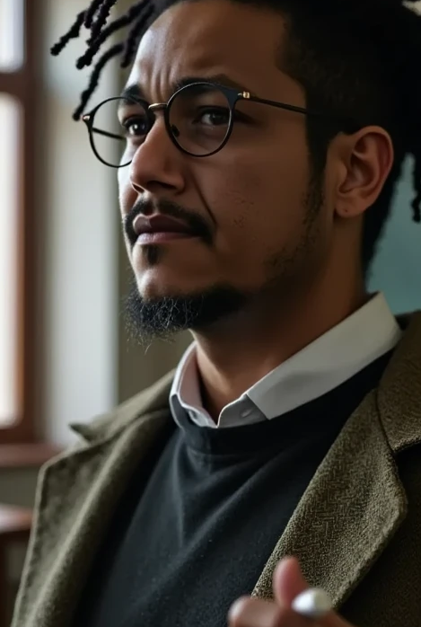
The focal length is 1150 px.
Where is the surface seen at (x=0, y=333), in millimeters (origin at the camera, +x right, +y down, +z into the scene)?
(-706, 69, 3889)

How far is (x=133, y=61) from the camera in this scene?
5.23ft

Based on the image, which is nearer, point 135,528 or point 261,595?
point 261,595

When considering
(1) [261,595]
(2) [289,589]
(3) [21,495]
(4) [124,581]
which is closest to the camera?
(2) [289,589]

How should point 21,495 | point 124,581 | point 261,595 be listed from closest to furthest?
point 261,595 → point 124,581 → point 21,495

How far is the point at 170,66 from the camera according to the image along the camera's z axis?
1327 millimetres

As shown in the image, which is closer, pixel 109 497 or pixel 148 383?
pixel 109 497

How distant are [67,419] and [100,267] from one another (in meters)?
0.53

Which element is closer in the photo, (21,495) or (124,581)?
(124,581)

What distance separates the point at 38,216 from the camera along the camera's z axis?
391 cm

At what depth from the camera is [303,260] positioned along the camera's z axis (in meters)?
1.32

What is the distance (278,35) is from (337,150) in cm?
15

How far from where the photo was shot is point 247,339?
1.33 metres

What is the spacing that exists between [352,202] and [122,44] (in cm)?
47

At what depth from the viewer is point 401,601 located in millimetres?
1054

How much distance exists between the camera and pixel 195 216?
1272 mm

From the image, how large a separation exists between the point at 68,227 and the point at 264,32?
247 centimetres

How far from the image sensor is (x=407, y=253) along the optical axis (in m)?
3.01

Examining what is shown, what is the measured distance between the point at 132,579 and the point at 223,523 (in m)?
0.15

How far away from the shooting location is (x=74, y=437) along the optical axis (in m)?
3.76

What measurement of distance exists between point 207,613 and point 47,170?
2.85 m

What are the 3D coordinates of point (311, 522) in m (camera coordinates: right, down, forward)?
(0.10, 0.21, 1.12)

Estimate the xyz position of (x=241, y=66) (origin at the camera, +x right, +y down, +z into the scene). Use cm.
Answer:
(3, -28, 132)
